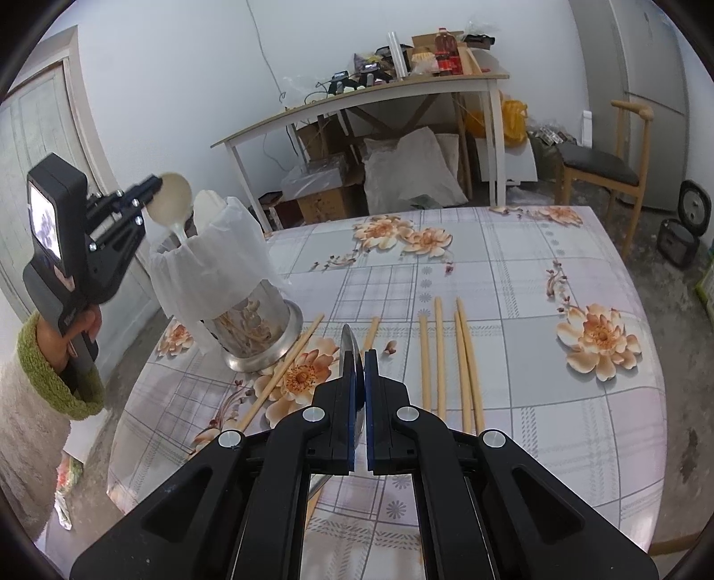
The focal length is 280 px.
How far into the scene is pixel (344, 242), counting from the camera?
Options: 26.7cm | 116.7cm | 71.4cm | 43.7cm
43.7cm
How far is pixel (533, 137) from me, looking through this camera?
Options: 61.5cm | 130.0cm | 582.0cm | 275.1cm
130.0cm
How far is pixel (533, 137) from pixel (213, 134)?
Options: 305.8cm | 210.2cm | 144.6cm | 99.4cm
210.2cm
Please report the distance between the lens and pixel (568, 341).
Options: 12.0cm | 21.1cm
21.1cm
